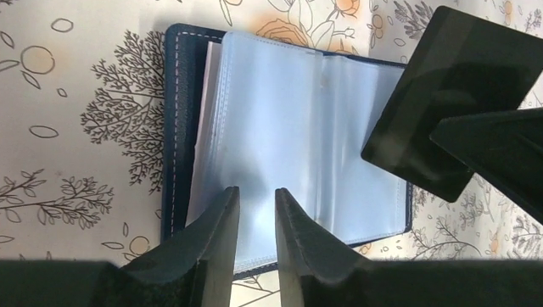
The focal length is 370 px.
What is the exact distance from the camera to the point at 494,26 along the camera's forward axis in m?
0.166

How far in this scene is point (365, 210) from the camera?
0.670 feet

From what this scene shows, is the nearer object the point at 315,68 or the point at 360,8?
the point at 315,68

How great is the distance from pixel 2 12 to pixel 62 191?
58mm

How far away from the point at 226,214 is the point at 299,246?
36mm

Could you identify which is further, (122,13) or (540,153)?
(540,153)

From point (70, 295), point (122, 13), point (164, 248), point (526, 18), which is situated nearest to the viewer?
point (70, 295)

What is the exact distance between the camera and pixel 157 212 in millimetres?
139

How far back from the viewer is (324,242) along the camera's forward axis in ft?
0.296

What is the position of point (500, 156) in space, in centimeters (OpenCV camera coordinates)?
(10.5, 0.1, 16.9)

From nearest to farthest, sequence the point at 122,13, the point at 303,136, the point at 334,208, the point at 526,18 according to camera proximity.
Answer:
the point at 122,13, the point at 303,136, the point at 334,208, the point at 526,18

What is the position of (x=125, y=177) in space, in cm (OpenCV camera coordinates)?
(-5.3, 0.9, 13.1)

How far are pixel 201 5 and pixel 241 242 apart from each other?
0.325 ft

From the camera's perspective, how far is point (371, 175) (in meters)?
0.204

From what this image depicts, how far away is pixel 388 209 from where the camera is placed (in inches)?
8.53

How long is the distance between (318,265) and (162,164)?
8.4cm

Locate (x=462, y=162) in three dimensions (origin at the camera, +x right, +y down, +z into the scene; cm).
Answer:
(9.3, 0.4, 17.9)

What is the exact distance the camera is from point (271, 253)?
0.544 feet

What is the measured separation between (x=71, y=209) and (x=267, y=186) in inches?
3.02

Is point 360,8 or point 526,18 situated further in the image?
point 526,18

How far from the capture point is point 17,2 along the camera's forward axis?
0.353ft

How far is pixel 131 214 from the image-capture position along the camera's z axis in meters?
0.133

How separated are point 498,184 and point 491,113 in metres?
0.033
